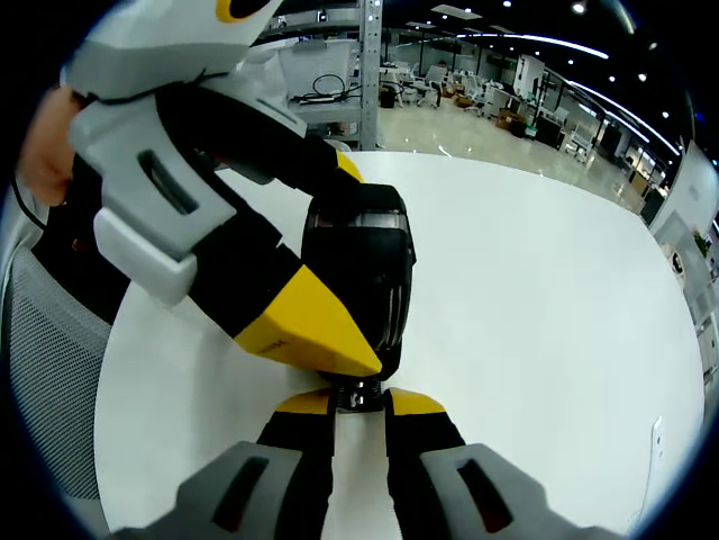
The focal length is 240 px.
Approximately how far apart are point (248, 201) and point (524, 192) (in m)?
0.36

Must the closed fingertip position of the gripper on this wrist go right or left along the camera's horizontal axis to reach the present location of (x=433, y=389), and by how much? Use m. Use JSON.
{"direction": "right", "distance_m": 0.037}

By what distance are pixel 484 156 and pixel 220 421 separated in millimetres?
2928

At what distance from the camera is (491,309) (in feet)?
0.52

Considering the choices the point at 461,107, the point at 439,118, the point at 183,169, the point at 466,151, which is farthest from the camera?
the point at 461,107

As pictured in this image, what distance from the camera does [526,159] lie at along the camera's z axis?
234.7 centimetres

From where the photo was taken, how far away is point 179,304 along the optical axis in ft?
0.52

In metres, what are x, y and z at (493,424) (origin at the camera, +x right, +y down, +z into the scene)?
(0.080, 0.091, 0.110)

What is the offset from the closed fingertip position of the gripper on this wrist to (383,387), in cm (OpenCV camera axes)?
(0.7, 0.2, 0.3)

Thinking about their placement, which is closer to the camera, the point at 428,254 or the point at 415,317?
the point at 415,317

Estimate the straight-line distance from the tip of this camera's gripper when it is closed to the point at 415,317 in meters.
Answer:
0.06

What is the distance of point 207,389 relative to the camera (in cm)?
12.0

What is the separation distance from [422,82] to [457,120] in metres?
1.06

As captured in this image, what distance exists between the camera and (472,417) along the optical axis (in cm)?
11.4

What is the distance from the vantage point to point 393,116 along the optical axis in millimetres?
2944

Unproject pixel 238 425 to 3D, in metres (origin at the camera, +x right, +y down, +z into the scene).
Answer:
(-0.076, 0.090, 0.109)

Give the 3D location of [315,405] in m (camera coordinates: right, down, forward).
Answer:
(-0.021, 0.054, 0.088)

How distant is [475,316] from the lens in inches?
6.16

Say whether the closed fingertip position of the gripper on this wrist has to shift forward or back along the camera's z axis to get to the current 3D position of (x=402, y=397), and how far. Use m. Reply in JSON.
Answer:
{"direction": "back", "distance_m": 0.032}

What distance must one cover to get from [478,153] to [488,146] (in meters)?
0.45

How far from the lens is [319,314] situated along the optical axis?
2.56 inches

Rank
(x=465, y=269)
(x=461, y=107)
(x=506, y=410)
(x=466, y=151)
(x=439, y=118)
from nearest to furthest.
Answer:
1. (x=506, y=410)
2. (x=465, y=269)
3. (x=466, y=151)
4. (x=439, y=118)
5. (x=461, y=107)

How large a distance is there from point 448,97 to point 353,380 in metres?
5.65

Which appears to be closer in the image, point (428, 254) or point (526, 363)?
point (526, 363)

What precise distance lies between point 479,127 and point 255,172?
418.3cm

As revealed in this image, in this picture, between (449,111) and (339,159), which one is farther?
(449,111)

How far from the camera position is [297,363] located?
7.1 centimetres
